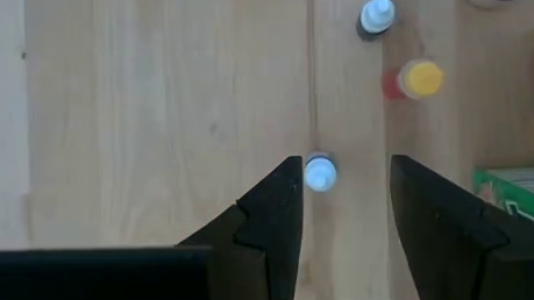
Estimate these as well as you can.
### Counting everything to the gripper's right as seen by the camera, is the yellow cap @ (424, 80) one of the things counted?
Yes

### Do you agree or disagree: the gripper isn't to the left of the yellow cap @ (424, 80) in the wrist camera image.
Disagree

